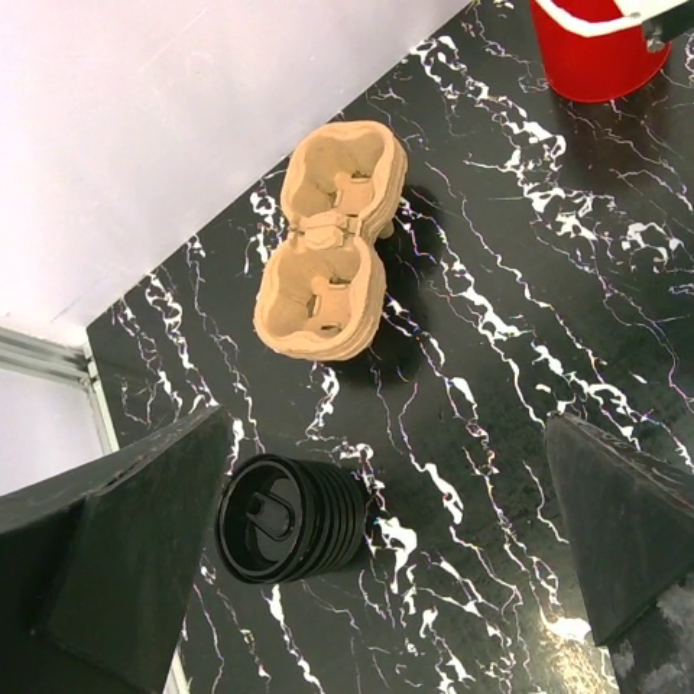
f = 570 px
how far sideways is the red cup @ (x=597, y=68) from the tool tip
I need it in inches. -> 6.5 in right
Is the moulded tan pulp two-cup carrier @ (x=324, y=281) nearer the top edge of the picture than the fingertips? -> Yes
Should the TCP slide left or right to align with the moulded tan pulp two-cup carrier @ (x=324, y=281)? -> Left
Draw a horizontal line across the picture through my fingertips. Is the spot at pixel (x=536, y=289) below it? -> No
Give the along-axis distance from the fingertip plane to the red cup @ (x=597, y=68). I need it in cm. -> Approx. 38.7 cm
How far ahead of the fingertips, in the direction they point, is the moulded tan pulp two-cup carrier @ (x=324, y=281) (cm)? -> Approx. 29.8 cm
